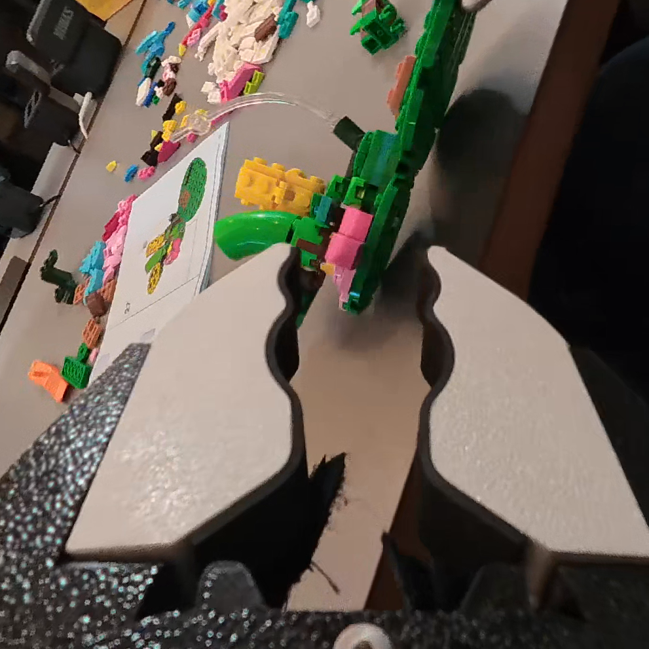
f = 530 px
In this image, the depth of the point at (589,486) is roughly 6.9 centimetres.
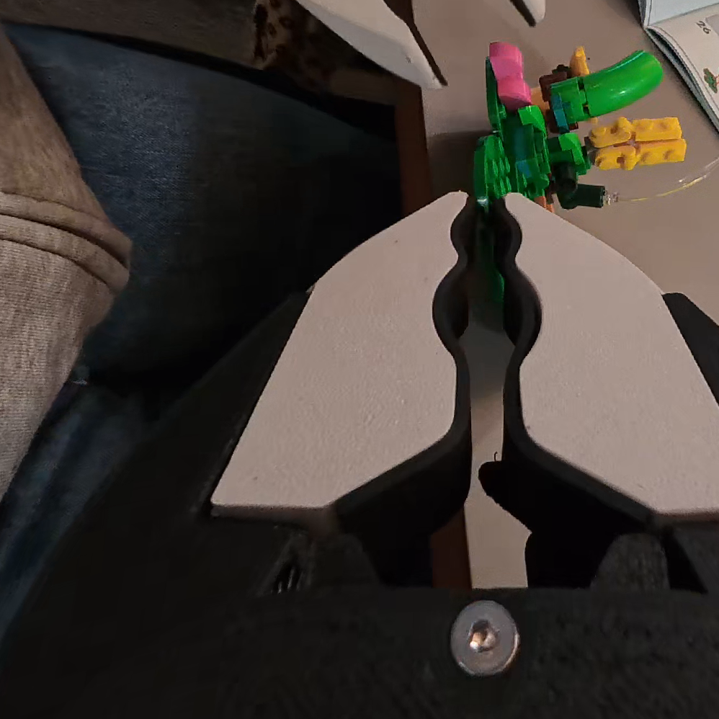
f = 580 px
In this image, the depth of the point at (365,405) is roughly 8.0 centimetres.
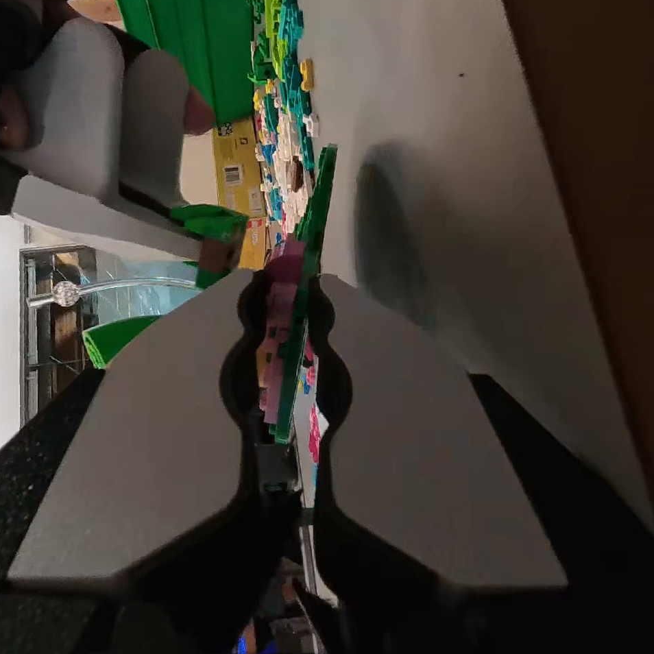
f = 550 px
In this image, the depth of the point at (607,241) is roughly 7.9 centimetres.
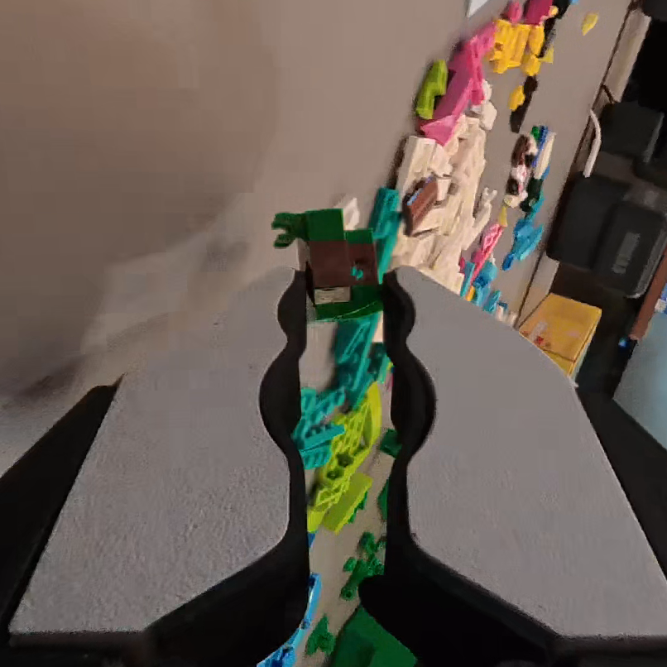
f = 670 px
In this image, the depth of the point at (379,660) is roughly 39.7 centimetres.
